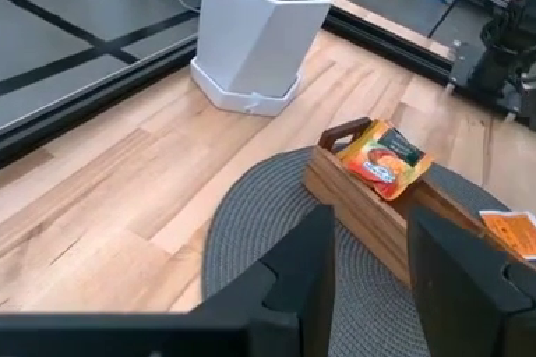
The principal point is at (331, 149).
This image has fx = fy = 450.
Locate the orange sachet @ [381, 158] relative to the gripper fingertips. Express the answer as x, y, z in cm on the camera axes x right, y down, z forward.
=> 3.6, -1.1, 31.0
